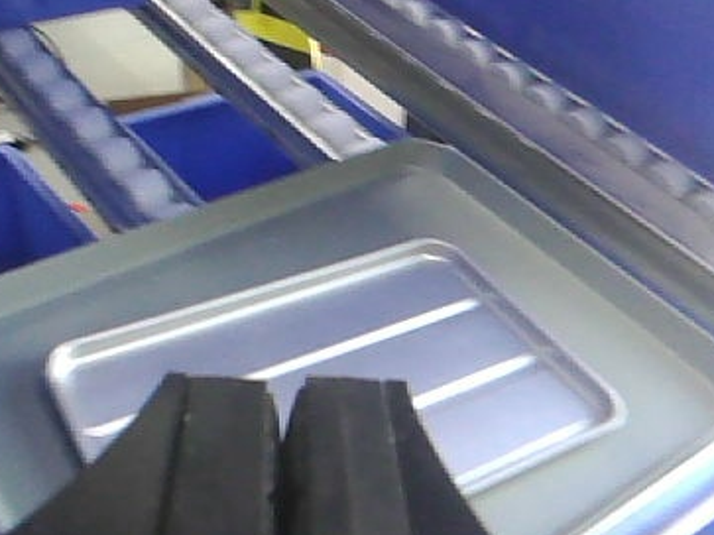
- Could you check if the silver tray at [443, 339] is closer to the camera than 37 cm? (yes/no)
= no
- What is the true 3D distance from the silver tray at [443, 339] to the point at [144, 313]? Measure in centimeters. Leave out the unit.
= 14.7
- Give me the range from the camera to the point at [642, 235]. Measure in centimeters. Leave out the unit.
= 59.1
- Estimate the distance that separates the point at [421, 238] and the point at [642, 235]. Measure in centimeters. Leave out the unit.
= 13.8
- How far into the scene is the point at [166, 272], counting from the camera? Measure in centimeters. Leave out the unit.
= 50.0
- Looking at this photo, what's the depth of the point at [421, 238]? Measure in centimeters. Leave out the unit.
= 54.7
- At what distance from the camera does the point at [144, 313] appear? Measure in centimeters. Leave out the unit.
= 47.2
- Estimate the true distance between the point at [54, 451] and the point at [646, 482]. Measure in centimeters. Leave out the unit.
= 24.3
